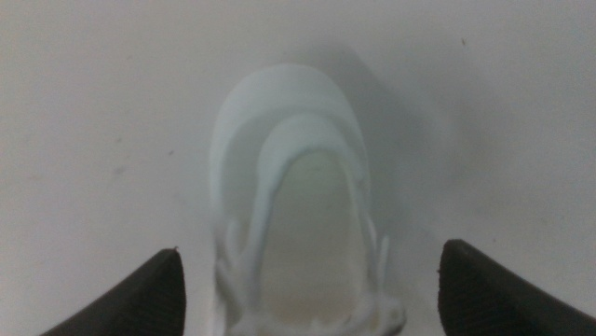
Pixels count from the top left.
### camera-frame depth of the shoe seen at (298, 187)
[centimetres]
~13.4 centimetres

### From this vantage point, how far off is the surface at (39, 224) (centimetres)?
~13.1 centimetres

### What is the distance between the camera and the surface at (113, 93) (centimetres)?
~12.6 centimetres

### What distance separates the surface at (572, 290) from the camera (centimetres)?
~16.4 centimetres

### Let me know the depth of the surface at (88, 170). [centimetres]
~13.0 centimetres

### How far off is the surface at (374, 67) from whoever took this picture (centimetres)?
~13.6 centimetres

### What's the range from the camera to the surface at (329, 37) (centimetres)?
~13.3 centimetres

